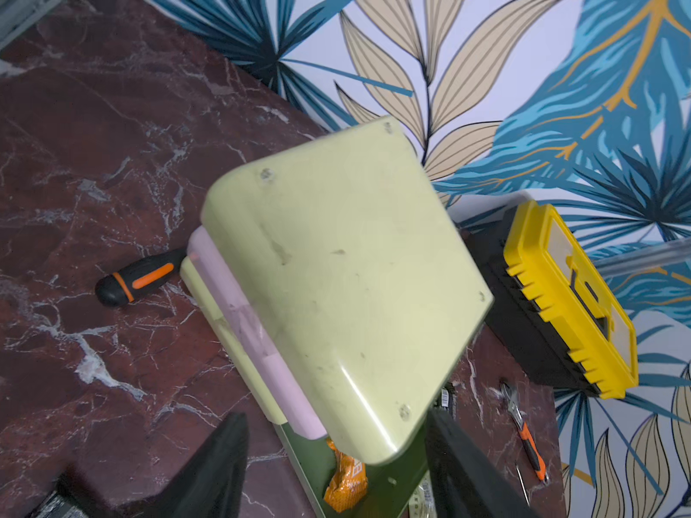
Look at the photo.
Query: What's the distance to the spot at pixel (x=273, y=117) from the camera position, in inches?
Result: 19.2 inches
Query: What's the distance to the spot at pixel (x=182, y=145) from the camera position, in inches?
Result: 15.4 inches
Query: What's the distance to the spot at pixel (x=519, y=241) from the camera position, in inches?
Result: 19.9 inches
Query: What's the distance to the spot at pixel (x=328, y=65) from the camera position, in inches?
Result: 18.1 inches
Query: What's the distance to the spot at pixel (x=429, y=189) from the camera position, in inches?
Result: 10.7 inches
